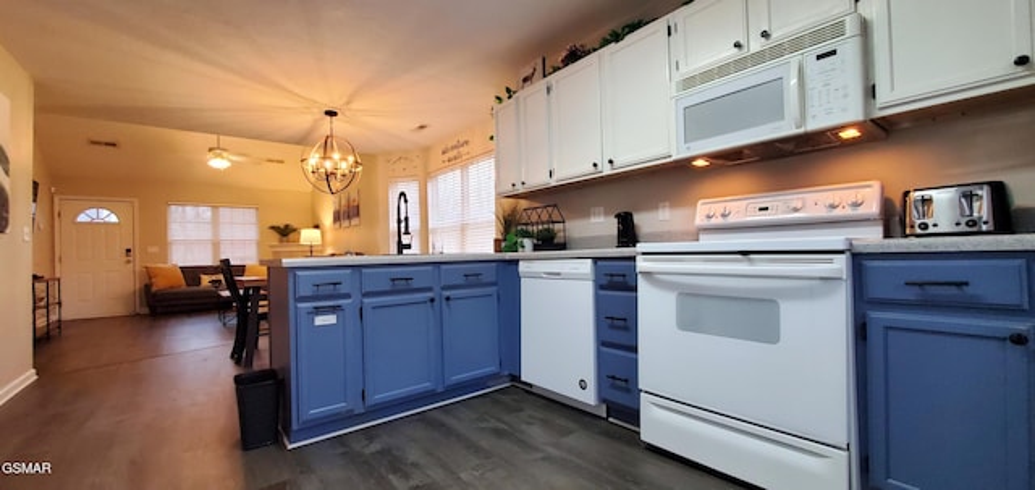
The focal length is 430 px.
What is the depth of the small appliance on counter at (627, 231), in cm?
271.1
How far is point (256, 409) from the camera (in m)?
2.080
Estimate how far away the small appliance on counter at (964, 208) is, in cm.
149.9
